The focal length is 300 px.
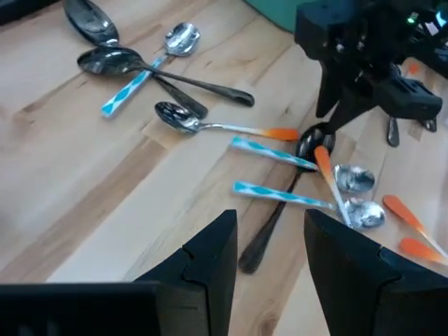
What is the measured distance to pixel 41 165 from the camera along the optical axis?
0.277 metres

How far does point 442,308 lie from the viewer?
4.1 centimetres

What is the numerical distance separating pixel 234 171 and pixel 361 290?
26.3 cm

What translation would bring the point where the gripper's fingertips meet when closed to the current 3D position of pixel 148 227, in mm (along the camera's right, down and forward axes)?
(-84, 33, 166)

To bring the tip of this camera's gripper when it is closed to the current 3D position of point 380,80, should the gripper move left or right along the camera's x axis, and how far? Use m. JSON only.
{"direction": "right", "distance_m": 0.117}

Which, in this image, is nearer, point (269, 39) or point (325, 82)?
point (325, 82)

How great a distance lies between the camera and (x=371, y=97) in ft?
0.897

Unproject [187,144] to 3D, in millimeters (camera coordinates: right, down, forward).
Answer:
(-39, -25, 326)

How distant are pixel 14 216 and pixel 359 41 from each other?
1.065 feet

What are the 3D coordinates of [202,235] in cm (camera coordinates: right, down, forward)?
(-0.6, 1.8, 8.3)

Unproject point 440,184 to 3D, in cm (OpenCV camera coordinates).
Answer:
(30.4, 2.3, 40.0)

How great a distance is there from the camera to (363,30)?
25.2 cm

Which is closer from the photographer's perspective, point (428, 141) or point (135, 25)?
point (135, 25)

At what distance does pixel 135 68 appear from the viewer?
0.348 meters

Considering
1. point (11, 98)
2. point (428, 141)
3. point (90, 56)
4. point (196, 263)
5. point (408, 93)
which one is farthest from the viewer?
point (428, 141)

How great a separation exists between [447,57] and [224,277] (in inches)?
25.68

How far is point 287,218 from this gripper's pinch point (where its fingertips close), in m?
0.214

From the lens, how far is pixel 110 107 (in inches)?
12.19

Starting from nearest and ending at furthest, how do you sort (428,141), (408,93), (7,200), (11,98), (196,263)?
(196,263) < (408,93) < (7,200) < (11,98) < (428,141)

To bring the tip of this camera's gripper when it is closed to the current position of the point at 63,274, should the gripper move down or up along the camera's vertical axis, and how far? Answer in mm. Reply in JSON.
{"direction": "down", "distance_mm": 63}

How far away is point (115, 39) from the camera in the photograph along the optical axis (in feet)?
1.186

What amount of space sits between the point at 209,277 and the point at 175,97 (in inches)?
12.31

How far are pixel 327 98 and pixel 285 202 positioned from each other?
13.2cm

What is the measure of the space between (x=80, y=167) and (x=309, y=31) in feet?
0.775

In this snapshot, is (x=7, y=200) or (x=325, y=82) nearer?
(x=7, y=200)

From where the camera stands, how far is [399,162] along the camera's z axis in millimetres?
399

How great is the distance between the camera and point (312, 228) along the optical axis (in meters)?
0.094
